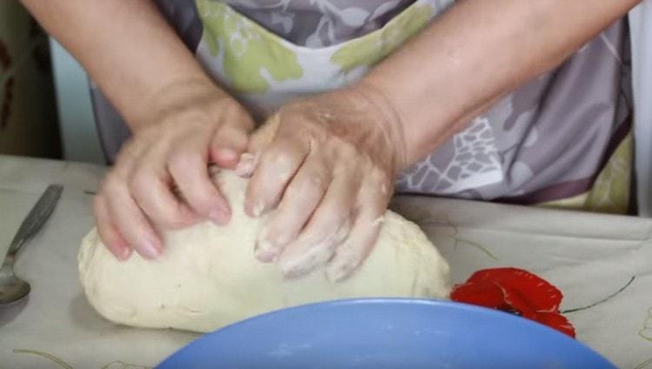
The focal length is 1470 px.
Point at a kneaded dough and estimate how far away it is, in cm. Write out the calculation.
Pixel: (240, 280)
Opposite edges: (81, 280), (446, 265)
Apparent span = √((446 - 81)² + (280 - 265)²) = 365 px
Real span ≈ 32.0 cm
Depth = focal length · real span / apparent span = 1470 · 32.0 / 365 = 128.9 cm
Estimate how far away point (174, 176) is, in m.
1.27
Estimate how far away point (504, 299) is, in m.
1.30
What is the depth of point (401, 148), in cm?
136.5
